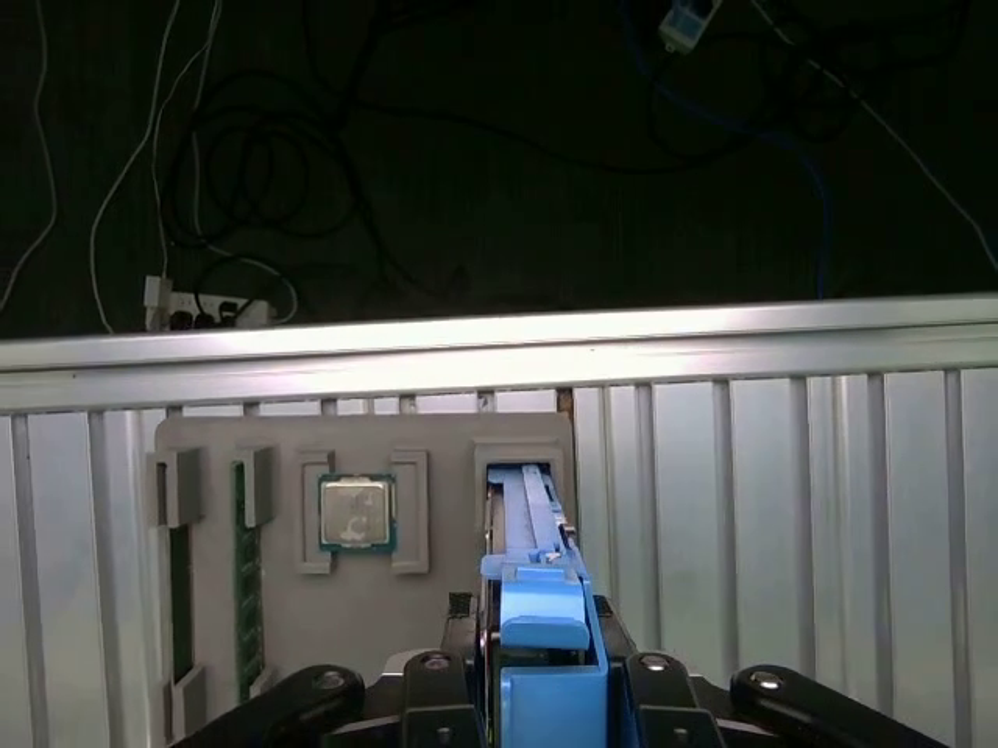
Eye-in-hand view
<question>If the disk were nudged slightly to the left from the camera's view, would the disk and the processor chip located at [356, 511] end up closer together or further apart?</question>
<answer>Closer together</answer>
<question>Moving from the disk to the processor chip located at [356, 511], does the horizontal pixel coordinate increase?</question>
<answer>No</answer>
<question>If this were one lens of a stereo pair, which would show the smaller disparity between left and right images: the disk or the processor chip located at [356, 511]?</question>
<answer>The processor chip</answer>
